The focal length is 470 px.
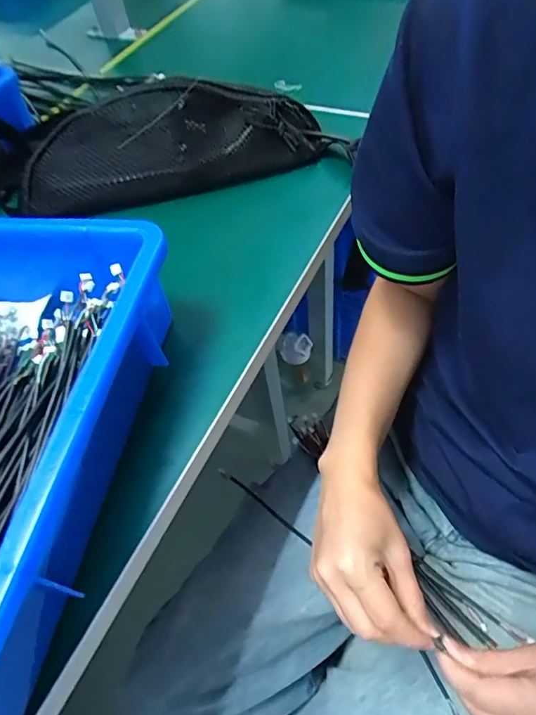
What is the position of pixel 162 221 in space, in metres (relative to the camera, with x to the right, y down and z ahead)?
(-0.095, -0.123, 0.430)

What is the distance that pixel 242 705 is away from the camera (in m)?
0.37

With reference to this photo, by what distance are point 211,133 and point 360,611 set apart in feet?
1.33

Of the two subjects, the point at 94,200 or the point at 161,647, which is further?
the point at 94,200

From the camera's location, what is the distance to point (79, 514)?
25.7cm

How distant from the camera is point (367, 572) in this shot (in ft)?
0.91

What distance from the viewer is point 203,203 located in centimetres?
44.0

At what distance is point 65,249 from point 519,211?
288 millimetres

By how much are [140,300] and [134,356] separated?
0.03 meters

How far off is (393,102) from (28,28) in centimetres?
72.5

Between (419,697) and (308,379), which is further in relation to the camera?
(308,379)

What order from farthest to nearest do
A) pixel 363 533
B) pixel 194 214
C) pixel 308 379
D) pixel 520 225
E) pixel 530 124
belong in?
1. pixel 308 379
2. pixel 194 214
3. pixel 363 533
4. pixel 520 225
5. pixel 530 124

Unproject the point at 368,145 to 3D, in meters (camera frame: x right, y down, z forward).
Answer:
(0.064, -0.133, 0.298)

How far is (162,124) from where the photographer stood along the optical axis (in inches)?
16.49

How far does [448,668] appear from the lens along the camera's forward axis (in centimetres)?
26.8

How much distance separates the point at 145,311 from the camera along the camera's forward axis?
0.947ft

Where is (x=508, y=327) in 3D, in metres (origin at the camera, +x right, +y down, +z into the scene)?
(0.153, -0.019, 0.292)

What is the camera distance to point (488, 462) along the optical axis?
14.36 inches

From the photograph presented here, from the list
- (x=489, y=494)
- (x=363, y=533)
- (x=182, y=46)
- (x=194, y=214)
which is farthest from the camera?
(x=182, y=46)

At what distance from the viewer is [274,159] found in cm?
44.5

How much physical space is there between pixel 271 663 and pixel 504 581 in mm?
213

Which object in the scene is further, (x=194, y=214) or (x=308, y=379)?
(x=308, y=379)

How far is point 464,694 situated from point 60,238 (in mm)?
381
